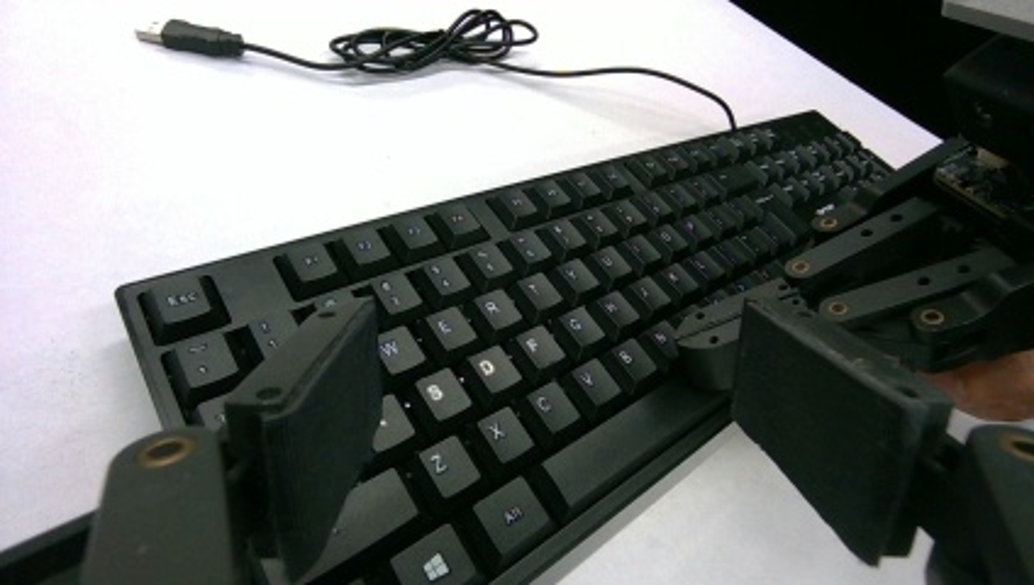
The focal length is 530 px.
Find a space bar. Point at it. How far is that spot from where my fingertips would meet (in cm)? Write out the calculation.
Where the fingertips would meet: pixel (562, 328), depth: about 11.4 cm
Space bar: pixel (579, 474), depth: about 15.4 cm
Ahead = object depth - fingertip depth = 15.4 - 11.4 = 4.0 cm
Right of the fingertips: about 0.8 cm
Down from the fingertips: about 4.5 cm
Straight-line distance = sqrt(ahead^2 + right^2 + down^2) = sqrt(4.0^2 + 0.8^2 + 4.5^2) = 6.1 cm
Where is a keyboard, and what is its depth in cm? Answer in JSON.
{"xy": [537, 279], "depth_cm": 19.4}
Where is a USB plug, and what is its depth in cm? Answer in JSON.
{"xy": [188, 37], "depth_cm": 25.4}
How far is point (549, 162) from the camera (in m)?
0.283
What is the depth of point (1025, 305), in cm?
14.4
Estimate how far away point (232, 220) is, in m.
0.201
